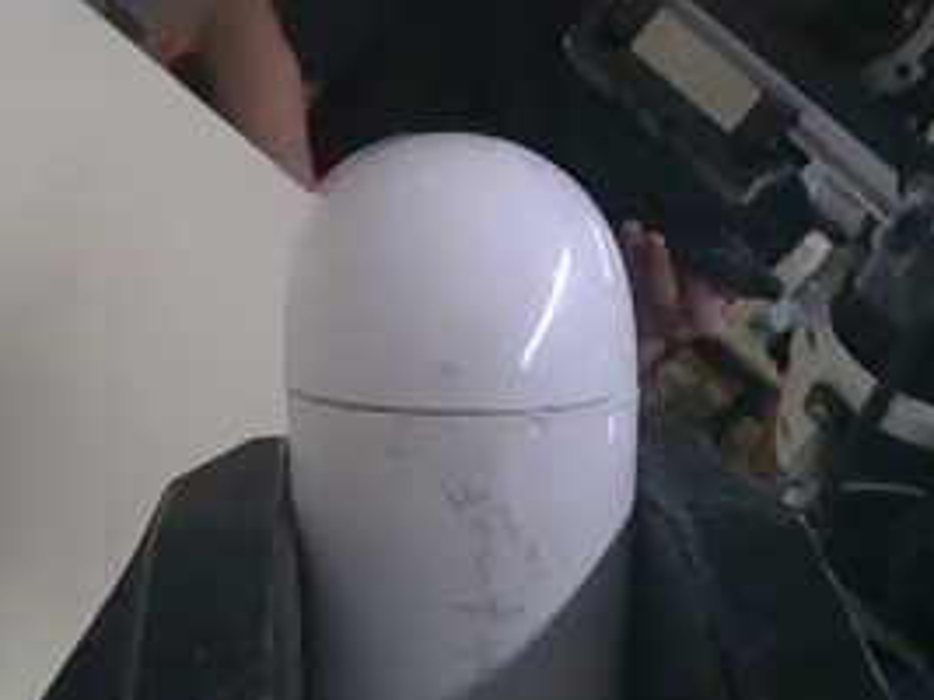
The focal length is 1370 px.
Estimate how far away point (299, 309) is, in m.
0.085
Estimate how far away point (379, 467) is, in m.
0.077
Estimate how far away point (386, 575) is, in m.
0.076
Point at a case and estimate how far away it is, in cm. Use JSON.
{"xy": [460, 470], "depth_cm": 7.6}
